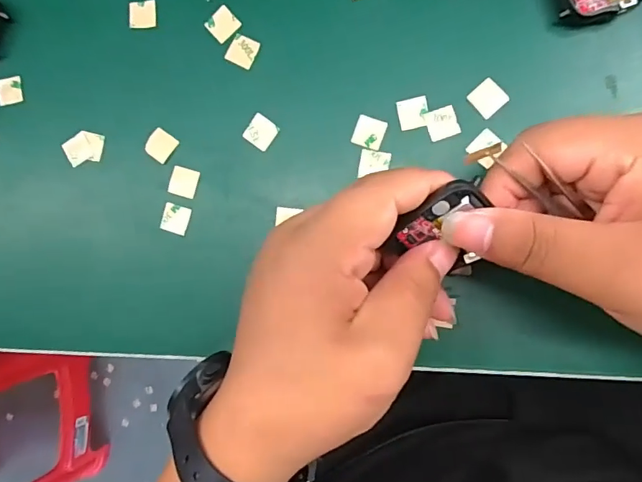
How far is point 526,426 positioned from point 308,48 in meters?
0.310

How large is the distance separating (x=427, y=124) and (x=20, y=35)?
0.788 feet

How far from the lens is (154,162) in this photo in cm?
26.0

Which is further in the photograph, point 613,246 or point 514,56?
point 514,56

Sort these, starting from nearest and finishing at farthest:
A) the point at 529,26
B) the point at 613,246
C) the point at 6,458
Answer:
the point at 613,246
the point at 529,26
the point at 6,458

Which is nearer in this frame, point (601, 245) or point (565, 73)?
point (601, 245)

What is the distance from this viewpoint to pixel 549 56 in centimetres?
24.2

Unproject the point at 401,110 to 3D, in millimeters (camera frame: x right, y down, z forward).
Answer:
(41, -68, 249)

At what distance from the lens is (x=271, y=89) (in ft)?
0.837

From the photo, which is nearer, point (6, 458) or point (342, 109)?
point (342, 109)

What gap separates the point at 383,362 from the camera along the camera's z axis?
174 millimetres

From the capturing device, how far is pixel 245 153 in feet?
0.840

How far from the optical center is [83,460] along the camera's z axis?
89.5 centimetres

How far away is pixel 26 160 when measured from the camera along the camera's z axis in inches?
10.53

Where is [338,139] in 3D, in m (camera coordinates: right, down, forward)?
(0.009, -0.054, 0.252)

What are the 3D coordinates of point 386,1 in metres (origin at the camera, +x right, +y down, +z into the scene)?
(0.034, -0.125, 0.250)

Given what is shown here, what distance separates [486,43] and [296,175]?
0.116 m

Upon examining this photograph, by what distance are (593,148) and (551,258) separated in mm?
43

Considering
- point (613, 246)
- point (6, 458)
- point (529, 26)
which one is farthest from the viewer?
point (6, 458)

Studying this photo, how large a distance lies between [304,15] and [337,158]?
7.9 centimetres

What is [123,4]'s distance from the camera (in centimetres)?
26.1

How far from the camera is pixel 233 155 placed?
25.7cm

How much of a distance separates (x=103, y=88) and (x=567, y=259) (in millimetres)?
248
